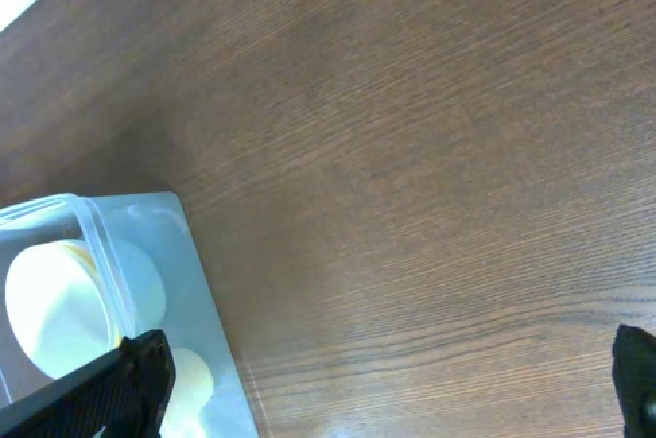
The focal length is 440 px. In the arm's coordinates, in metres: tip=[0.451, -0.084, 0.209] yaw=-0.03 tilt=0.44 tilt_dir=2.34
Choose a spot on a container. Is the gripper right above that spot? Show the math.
Container: at (119, 221)
Going straight down, the gripper lands at: (485, 207)
Offset right in the picture: about -0.257 m
Offset up in the picture: about -0.016 m
Picture right, in the arm's axes = (cos(yaw), sin(yaw)) = (cos(-0.03), sin(-0.03)) = (1.000, -0.030)
Picture up, in the arm's axes = (-sin(yaw), cos(yaw)) = (0.030, 1.000)
Move = offset right * picture right + offset up * picture up = -0.257 * (1.000, -0.030) + (-0.016) * (0.030, 1.000) = (-0.257, -0.008) m
New position = tip + move = (0.451, -0.084) + (-0.257, -0.008) = (0.194, -0.092) m
Length of the move = sqrt((-0.257)^2 + (-0.008)^2) = 0.257 m
Lined up (within 0.02 m)? 0.257 >= 0.02, so no
